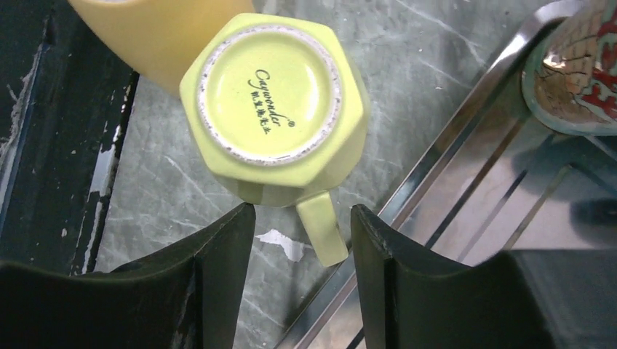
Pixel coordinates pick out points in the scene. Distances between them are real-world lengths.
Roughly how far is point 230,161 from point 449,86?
17.6 cm

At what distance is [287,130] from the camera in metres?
0.104

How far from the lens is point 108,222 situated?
0.692 feet

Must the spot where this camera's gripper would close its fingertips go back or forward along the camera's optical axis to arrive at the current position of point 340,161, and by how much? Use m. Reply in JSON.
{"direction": "back", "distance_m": 0.034}

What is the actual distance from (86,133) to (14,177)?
54 mm

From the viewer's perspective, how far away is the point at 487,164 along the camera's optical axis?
216 millimetres

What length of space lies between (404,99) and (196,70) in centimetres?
15.3

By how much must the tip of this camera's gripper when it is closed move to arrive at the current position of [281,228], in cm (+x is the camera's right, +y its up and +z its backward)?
(-1.6, -1.9, -6.4)

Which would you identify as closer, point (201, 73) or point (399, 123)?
point (201, 73)

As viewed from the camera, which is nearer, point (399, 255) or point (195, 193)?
point (399, 255)

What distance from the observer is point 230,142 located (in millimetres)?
102

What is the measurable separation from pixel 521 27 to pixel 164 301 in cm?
26.0

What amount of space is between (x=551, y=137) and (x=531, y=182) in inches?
1.38

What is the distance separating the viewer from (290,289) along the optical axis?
8.32 inches

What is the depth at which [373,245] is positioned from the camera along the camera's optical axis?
3.83 inches

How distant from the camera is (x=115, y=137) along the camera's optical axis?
21.1 centimetres

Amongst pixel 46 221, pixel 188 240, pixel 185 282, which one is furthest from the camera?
pixel 46 221

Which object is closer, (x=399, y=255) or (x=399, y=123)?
(x=399, y=255)

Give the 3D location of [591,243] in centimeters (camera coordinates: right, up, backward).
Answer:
(19.1, -4.8, -21.5)

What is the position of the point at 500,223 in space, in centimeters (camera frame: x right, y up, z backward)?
(12.8, -3.5, -21.4)

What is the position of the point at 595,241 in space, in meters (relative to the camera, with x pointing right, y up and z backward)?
(0.194, -0.047, -0.215)

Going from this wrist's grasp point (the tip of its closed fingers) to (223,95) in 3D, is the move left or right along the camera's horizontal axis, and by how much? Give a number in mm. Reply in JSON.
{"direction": "left", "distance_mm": 24}

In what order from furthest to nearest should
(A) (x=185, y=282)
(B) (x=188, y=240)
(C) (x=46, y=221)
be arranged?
(C) (x=46, y=221) → (B) (x=188, y=240) → (A) (x=185, y=282)

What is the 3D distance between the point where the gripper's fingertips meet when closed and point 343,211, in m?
0.070

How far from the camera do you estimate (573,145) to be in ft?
0.713

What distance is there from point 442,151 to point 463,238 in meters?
0.062

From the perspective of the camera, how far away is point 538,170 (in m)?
0.216
